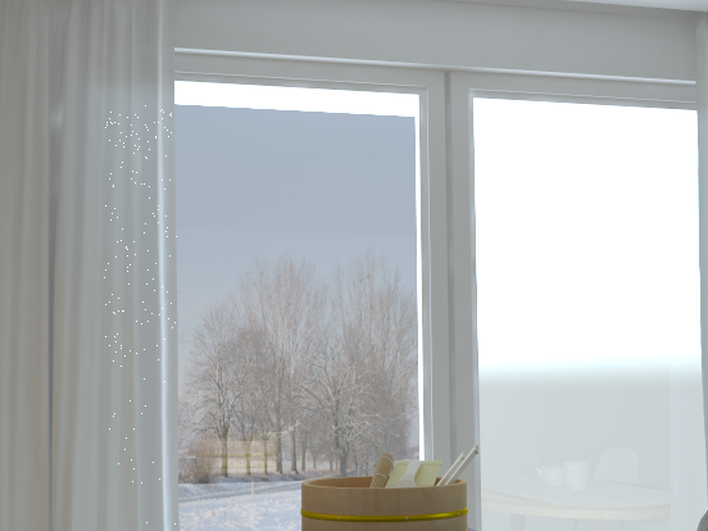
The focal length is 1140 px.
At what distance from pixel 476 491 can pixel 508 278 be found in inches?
30.7

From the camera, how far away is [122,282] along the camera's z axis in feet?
12.0

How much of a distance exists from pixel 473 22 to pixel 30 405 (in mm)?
2042

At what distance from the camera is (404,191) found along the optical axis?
4.10 meters

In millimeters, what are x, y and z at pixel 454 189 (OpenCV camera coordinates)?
(365, -276, 4108)

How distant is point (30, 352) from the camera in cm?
359

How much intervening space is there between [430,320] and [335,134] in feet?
2.45

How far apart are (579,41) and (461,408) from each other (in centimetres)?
143

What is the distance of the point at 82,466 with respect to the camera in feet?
11.6

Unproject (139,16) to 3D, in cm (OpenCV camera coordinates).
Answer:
(-72, -83, 383)

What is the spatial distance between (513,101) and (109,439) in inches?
75.0

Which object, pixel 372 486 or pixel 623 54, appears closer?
pixel 372 486

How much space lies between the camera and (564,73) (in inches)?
166

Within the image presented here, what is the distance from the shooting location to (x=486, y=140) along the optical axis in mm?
4192

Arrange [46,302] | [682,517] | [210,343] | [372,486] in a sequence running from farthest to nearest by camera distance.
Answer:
[682,517] > [210,343] > [46,302] > [372,486]

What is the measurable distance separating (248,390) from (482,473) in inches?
35.3

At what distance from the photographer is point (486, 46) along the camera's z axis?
4.13 metres

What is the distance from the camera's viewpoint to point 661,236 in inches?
170

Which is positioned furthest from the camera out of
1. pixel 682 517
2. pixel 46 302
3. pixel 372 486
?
pixel 682 517

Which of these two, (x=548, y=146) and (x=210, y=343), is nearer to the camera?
(x=210, y=343)

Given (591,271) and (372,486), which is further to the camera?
(591,271)

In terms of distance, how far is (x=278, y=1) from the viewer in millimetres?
3977

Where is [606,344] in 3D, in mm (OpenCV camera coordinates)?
(940, 294, 4206)
